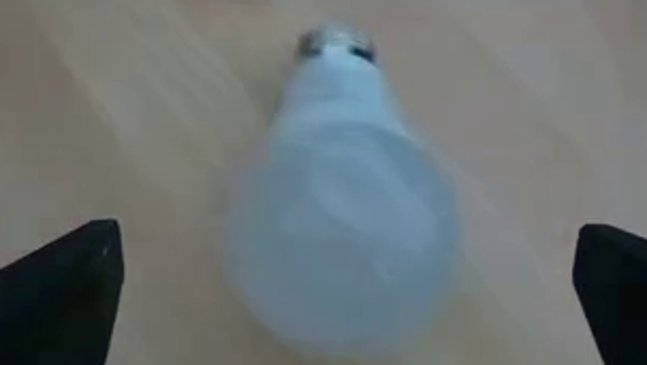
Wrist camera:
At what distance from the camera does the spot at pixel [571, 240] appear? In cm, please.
23.4 cm
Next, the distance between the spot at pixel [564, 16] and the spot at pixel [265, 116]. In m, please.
0.133 m
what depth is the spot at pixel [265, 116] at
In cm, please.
22.5 cm
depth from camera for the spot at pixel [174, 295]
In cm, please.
19.5 cm
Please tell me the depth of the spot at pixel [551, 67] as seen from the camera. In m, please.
0.264 m
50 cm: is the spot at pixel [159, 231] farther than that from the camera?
nope
